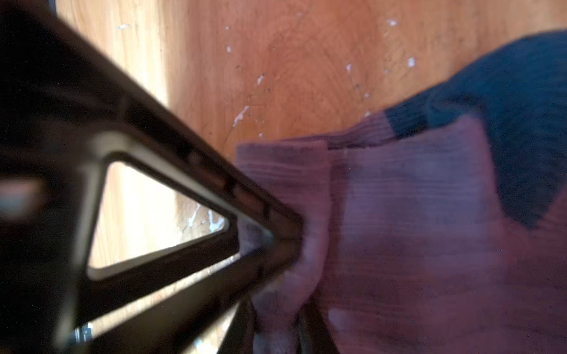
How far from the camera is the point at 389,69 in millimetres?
85

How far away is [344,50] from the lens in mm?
89

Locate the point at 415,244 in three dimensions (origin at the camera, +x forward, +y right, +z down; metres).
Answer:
(0.080, 0.048, 0.023)

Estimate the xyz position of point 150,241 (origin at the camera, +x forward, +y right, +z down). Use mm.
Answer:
(132, -84, 38)

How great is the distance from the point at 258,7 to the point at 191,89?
0.167 ft

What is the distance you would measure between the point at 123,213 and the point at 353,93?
154 mm

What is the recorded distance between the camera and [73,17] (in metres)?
0.140

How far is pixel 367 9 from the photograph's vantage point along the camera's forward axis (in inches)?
3.37

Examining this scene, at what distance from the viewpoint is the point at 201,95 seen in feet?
0.369

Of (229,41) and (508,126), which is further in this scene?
(229,41)

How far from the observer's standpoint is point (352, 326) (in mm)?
88

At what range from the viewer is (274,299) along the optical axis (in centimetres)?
7.7

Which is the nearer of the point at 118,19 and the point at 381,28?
the point at 381,28

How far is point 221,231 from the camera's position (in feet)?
0.288

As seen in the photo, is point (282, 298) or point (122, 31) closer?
point (282, 298)

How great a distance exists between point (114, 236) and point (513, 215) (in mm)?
205

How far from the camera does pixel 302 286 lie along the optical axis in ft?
0.259

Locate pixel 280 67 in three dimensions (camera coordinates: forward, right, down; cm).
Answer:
(9.8, -0.2, -4.7)

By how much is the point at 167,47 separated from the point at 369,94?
4.37 inches

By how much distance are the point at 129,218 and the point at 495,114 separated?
0.188 meters

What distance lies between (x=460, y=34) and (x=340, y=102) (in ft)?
0.148

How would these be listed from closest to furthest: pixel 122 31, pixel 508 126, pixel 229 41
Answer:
pixel 508 126
pixel 229 41
pixel 122 31

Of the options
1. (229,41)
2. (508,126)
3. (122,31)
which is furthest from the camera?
(122,31)
